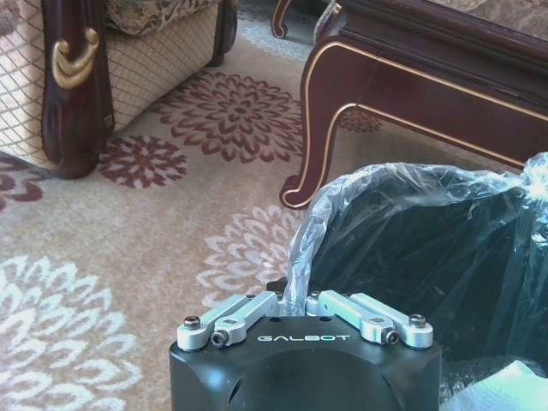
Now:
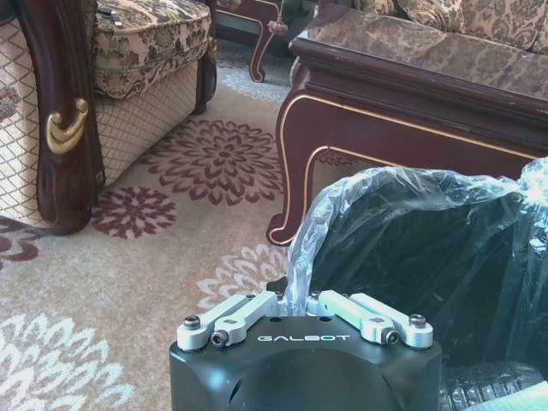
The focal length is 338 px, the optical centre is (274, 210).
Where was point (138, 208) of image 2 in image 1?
[147, 158]
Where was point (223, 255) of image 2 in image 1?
[233, 213]
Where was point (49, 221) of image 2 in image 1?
[54, 162]
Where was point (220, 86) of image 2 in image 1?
[239, 38]
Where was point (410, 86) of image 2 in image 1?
[459, 37]
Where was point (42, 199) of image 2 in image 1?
[47, 137]
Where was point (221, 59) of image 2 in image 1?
[242, 10]
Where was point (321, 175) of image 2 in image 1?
[341, 140]
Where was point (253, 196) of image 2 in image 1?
[267, 156]
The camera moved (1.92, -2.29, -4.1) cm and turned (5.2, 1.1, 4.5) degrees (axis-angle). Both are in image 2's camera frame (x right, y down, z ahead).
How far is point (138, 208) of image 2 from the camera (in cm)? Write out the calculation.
Match in image 1: (147, 158)
Lens distortion: small
With the camera's turn undone = (147, 158) rotated by (-5.2, -1.1, -4.5) degrees = (138, 199)
Disparity in y = 199 - 208 = -9 px, too small to triangulate
Estimated depth ≈ 91.2 cm
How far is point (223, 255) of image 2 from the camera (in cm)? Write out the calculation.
Match in image 1: (233, 213)
Lens distortion: small
With the camera's turn undone = (233, 213) rotated by (-5.2, -1.1, -4.5) degrees = (228, 247)
Disparity in y = 247 - 255 = -8 px, too small to triangulate
Estimated depth ≈ 84.0 cm
